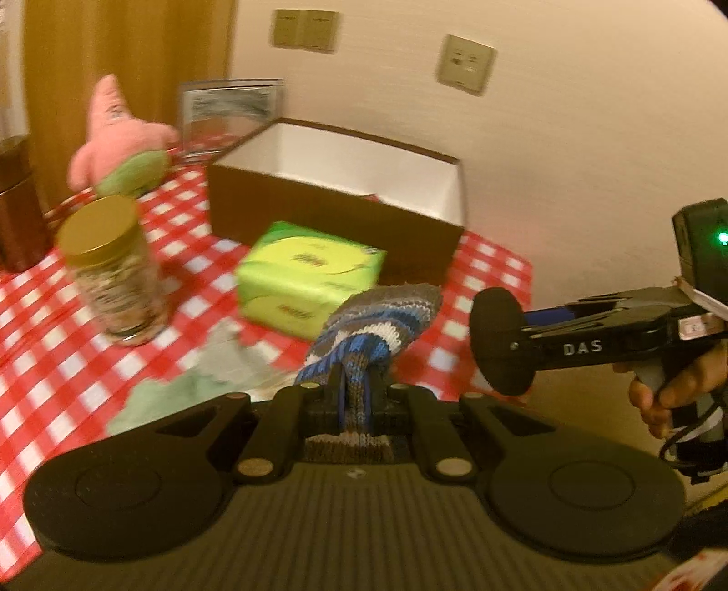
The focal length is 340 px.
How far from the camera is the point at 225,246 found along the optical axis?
1.515 ft

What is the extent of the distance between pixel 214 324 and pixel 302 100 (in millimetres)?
528

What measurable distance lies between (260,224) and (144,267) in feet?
0.589

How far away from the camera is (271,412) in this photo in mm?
83

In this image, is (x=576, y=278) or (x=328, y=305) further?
(x=576, y=278)

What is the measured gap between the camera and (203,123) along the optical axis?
58.9cm

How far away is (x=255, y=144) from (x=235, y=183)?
15.8cm

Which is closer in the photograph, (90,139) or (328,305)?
(328,305)

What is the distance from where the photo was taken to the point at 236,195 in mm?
412

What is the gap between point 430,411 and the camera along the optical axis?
8.4 centimetres

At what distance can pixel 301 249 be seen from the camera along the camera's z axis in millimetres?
347

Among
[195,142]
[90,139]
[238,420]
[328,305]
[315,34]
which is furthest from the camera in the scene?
[195,142]

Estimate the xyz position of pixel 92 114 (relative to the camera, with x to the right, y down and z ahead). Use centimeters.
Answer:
(-48.2, -31.7, 42.1)

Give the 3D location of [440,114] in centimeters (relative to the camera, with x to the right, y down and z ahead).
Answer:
(14.8, -30.2, 52.5)

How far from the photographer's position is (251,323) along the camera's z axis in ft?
1.220

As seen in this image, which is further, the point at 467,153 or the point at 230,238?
the point at 467,153

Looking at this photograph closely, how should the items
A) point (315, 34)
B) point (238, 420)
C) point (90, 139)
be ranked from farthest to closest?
point (315, 34)
point (90, 139)
point (238, 420)

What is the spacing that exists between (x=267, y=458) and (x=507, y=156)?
1.903ft

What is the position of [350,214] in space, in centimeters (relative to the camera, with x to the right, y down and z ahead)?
(-0.5, -8.6, 39.3)

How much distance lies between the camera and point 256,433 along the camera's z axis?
0.235 ft

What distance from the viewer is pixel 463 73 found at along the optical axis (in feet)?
1.503

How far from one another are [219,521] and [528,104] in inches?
23.47

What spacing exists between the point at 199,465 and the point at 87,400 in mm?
321
